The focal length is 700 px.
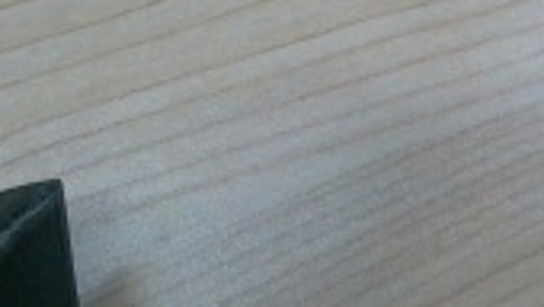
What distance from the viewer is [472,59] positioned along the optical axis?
0.445 feet

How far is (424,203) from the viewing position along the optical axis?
0.124 metres

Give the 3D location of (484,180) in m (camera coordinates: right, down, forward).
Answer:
(0.039, 0.005, 0.125)

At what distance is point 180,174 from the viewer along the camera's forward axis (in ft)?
0.427

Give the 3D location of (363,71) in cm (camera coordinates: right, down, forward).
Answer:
(1.8, -1.6, 13.6)

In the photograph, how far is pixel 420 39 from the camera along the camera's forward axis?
0.138 metres

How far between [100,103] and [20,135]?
0.051 feet

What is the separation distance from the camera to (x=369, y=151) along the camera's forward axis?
0.423ft

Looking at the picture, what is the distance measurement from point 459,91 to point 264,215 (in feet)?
0.147

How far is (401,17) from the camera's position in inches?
5.54

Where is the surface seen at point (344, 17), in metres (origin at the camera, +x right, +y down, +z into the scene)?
(0.015, -0.027, 0.141)

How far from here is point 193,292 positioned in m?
0.121

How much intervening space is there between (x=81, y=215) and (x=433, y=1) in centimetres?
8.0

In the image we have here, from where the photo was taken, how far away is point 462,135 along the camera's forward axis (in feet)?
0.423

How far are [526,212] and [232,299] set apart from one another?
5.5 cm

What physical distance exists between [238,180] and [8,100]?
0.047 metres

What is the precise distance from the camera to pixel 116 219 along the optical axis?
128 millimetres
